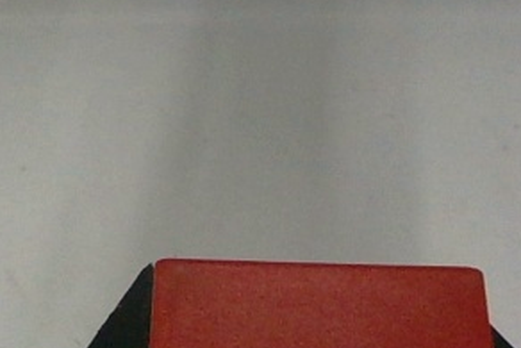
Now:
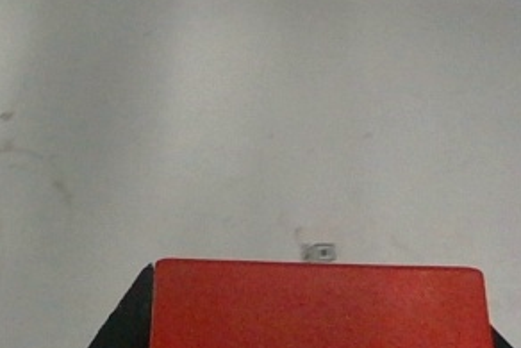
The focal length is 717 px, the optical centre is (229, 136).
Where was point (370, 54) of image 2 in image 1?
[61, 86]
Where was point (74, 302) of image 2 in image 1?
out of view
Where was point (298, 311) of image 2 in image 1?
moved
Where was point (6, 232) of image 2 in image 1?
out of view
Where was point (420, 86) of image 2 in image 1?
[95, 119]
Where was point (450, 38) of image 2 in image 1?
[144, 65]
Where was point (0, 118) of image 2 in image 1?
out of view
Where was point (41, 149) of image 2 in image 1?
out of view
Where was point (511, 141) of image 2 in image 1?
[161, 176]
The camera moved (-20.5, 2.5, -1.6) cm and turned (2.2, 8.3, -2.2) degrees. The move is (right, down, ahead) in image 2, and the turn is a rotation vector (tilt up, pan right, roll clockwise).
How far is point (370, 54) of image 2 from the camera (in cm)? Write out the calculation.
In image 1: (61, 86)
Lens distortion: small
With the camera's turn undone = (61, 86) rotated by (-2.2, -8.3, 2.2) degrees = (-51, 103)
Disparity in x = -51 - 370 = -421 px
Pixels from centre = -51 - 229 = -280 px
Depth = (focal length · move right - pixels from centre · move ahead) / disparity = (717 · (-20.5) - (-280) · (-1.6)) / (-421) = (-14698.5 - 448) / (-421) = -15146.5 / (-421) = 36.0 cm
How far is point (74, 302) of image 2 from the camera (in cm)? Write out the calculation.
In image 1: out of view, so can't triangulate
Estimated depth ≈ 28.3 cm
